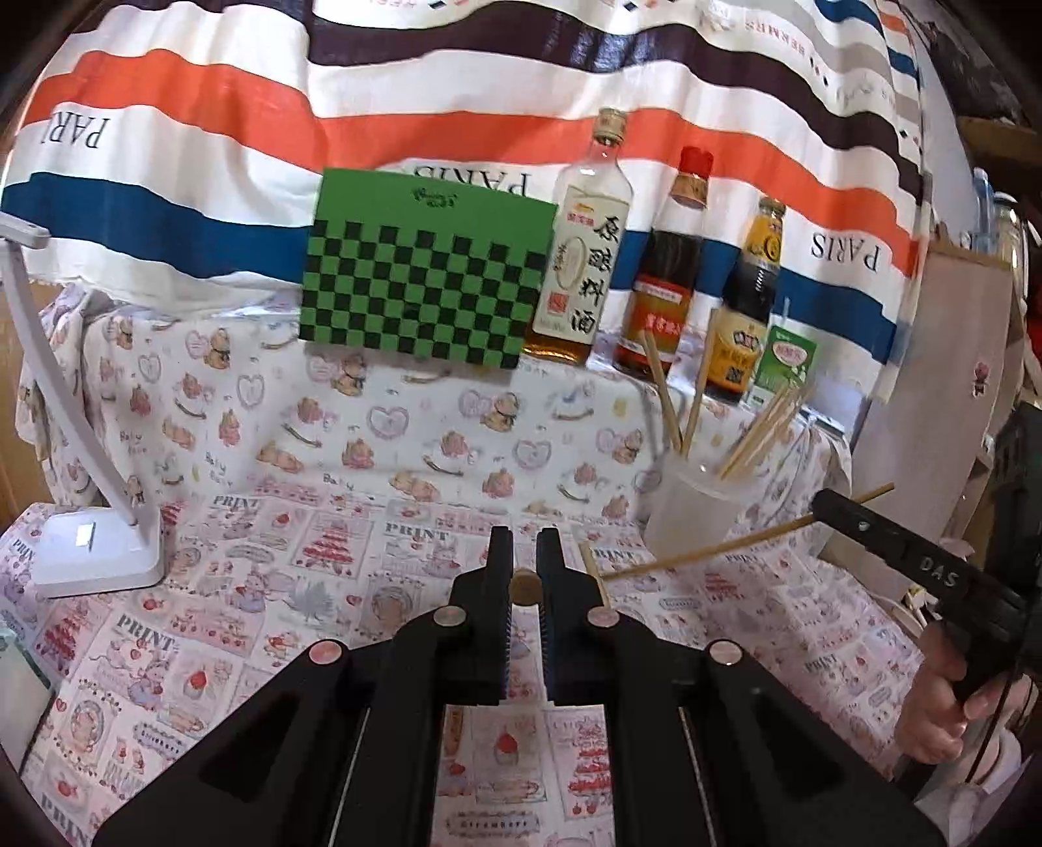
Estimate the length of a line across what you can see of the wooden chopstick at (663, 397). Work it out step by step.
Actual span ≈ 11.7 cm
Endpoints: (645, 329), (679, 452)
Span in the image = sqrt((679 - 645)^2 + (452 - 329)^2) = 128 px
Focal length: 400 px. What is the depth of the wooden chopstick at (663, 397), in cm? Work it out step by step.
Depth = focal length * actual span / span in the image = 400 * 11.7 / 128 = 36.6 cm
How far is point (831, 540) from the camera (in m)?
0.46
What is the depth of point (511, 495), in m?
0.38
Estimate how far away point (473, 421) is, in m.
0.34
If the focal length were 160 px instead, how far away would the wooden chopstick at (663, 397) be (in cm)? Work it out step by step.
Depth = focal length * actual span / span in the image = 160 * 11.7 / 128 = 14.6 cm
